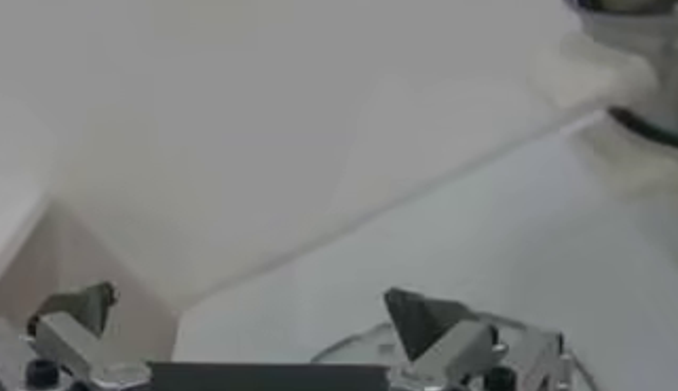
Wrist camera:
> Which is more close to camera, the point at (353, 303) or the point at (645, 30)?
the point at (645, 30)
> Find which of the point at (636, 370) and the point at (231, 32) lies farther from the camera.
the point at (231, 32)
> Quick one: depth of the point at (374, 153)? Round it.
76 cm
